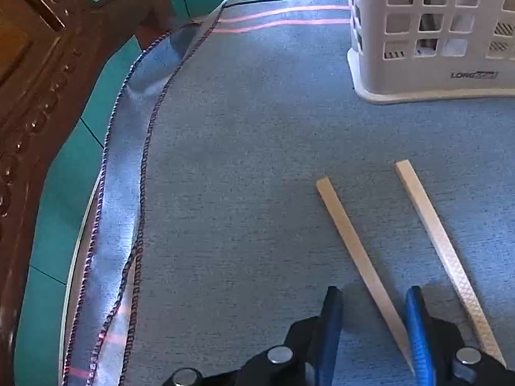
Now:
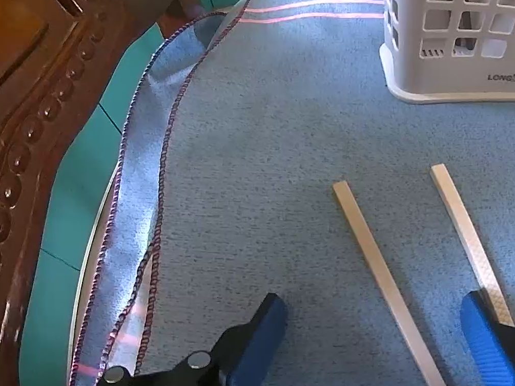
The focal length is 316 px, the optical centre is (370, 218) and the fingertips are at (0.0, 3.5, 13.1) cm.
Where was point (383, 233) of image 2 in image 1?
[352, 227]
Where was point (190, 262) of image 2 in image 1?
[170, 262]
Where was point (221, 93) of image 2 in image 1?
[195, 101]
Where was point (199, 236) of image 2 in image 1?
[178, 237]
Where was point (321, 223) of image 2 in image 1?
[292, 220]
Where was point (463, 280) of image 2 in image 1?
[430, 268]
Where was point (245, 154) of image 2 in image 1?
[219, 158]
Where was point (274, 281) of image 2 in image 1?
[249, 275]
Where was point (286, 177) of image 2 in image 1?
[258, 178]
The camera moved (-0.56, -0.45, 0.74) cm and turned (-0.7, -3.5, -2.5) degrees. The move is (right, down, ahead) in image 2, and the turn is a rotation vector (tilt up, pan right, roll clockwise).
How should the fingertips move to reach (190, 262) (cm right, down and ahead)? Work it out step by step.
Same point in image 1: (170, 262)
Lens distortion: large, but it mostly cancels out here
Without the rotation = (170, 262) rotated by (0.7, 3.5, 2.5) degrees = (195, 249)
Disparity in y = 249 - 262 = -13 px
Pixels from centre = 249 - 218 = 31 px
Depth = (focal length * move down - pixels from centre * move ahead) / disparity = (316 * (-0.45) - 31 * 0.74) / (-13) = (-142.2 - 22.94) / (-13) = -165.14 / (-13) = 12.7 cm
Right of the camera ~ -8.2 cm
Down from the camera ~ 2.0 cm
Offset = (right, down, depth) - fingertips = (-8.2, 2.0, 12.7) - (0.0, 3.5, 13.1) = (-8.2, -1.5, -0.4) cm
Would closing now pinch that exact spot? no
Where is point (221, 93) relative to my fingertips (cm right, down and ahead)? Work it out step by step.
Same point in image 1: (195, 101)
Lens distortion: too large to triangulate
Depth by eye ~ 15.7 cm
Right of the camera ~ -8.6 cm
Down from the camera ~ -7.2 cm
Offset = (right, down, depth) - fingertips = (-8.6, -7.2, 15.7) - (0.0, 3.5, 13.1) = (-8.6, -10.7, 2.6) cm
Would closing now pinch that exact spot? no
